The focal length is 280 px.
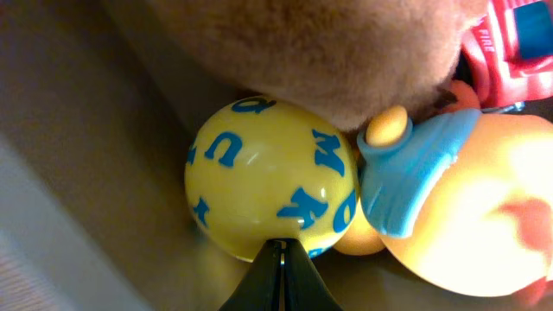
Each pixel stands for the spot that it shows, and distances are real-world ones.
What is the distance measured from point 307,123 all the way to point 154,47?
8.7 cm

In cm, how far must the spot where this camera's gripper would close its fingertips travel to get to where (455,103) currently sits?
8.5

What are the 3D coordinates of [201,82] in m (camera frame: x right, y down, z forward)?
(-0.038, -0.036, 0.136)

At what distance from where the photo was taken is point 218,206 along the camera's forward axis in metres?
0.090

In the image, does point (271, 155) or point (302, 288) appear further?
point (271, 155)

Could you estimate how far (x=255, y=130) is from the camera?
0.088 meters

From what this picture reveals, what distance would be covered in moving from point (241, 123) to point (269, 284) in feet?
0.159

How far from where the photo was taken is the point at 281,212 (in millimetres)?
87

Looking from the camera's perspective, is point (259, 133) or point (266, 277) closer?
point (266, 277)

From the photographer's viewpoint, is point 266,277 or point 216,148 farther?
point 216,148

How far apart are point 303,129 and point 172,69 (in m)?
0.080

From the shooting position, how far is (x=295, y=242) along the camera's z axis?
0.291 ft

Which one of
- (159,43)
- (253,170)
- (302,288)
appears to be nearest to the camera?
(302,288)

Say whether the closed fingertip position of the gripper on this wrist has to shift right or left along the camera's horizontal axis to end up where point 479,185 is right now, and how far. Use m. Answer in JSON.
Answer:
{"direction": "right", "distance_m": 0.067}

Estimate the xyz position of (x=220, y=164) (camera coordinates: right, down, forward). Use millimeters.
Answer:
(-19, 3, 89)

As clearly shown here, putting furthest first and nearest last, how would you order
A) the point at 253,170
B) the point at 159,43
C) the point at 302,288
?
the point at 159,43, the point at 253,170, the point at 302,288

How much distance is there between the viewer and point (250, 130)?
0.089 meters

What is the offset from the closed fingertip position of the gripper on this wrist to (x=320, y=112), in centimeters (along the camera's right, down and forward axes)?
(1.5, -4.9, 0.4)

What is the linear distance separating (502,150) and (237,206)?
87mm

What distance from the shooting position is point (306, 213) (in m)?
0.088

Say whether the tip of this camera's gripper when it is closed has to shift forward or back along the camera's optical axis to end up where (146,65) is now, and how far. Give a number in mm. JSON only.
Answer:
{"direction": "forward", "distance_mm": 36}

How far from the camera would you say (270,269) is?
2.83 inches

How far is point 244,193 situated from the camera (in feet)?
0.284

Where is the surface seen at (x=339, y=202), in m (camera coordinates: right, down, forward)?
(0.020, 0.016, 0.093)

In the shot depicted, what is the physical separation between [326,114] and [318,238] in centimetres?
4.3

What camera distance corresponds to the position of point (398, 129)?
9.7cm
